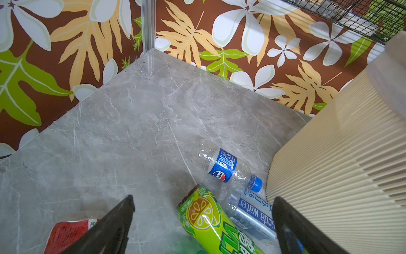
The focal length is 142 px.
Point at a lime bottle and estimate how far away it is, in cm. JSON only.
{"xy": [210, 222], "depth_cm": 21.3}
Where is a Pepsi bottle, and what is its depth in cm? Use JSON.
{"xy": [222, 167], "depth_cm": 28.7}
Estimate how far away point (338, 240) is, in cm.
22.8
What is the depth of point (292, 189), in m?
0.262
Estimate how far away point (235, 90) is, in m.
0.551
